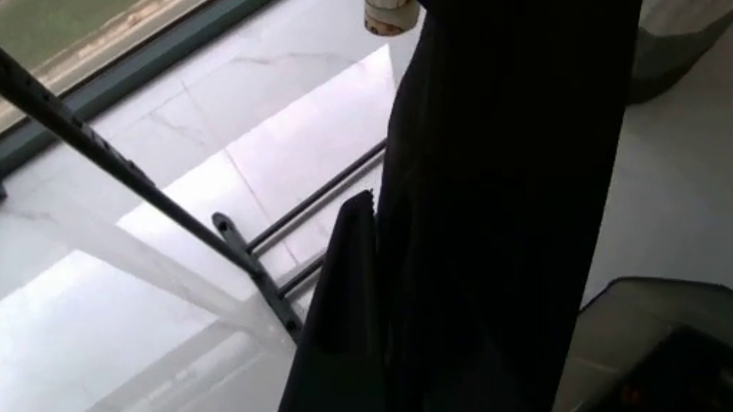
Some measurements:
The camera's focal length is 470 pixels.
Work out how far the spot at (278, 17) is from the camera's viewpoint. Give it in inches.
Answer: Depth: 57.1 in.
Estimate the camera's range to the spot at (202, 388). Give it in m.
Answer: Looks like 0.983 m.
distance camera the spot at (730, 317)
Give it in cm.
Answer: 72.4 cm or so.
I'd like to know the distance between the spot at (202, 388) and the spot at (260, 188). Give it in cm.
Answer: Somewhere around 49.3 cm.
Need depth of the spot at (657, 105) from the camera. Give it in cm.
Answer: It's roughly 112.6 cm from the lens.
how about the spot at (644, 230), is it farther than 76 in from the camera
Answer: no
